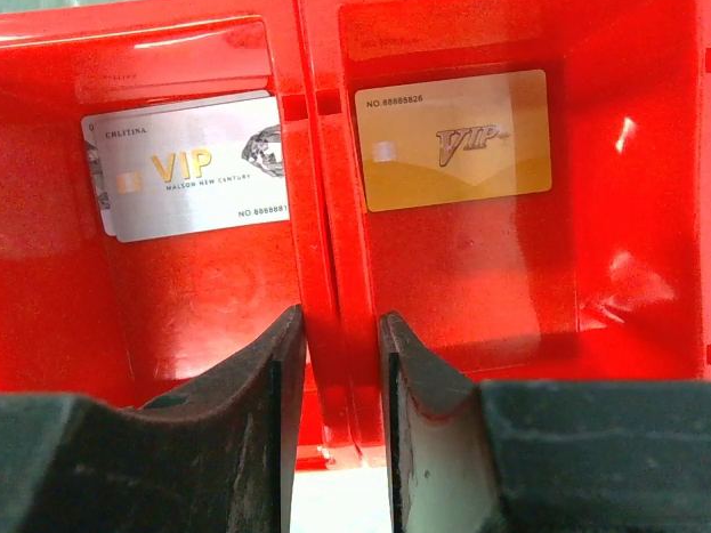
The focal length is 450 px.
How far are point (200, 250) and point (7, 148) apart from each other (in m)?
0.079

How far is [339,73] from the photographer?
0.127 m

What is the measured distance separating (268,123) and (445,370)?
144mm

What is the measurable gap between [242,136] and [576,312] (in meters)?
0.173

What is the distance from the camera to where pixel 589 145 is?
0.185 metres

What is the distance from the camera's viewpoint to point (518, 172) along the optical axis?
0.646 feet

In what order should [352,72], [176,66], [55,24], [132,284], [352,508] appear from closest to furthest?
[55,24]
[176,66]
[352,72]
[132,284]
[352,508]

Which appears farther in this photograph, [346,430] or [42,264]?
[42,264]

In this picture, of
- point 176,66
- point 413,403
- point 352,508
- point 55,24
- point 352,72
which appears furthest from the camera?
point 352,508

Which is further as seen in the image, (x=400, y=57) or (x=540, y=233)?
(x=540, y=233)

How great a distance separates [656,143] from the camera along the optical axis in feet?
0.501

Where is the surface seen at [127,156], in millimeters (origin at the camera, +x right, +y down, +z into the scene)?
(-101, -48, 198)

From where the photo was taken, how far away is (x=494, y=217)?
0.659 feet

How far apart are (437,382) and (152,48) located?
0.436 feet

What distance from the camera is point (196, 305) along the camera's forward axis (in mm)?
212

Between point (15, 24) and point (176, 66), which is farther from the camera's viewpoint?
point (176, 66)

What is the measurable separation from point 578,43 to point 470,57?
0.043 metres

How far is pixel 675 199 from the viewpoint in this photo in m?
0.150

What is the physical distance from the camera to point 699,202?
0.144m

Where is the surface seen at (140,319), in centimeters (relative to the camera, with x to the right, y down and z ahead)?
(-10.1, 2.5, 21.2)

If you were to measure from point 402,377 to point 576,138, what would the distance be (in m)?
0.154

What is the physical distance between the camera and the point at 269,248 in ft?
0.676

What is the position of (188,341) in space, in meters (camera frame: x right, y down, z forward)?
(-0.079, 0.036, 0.215)
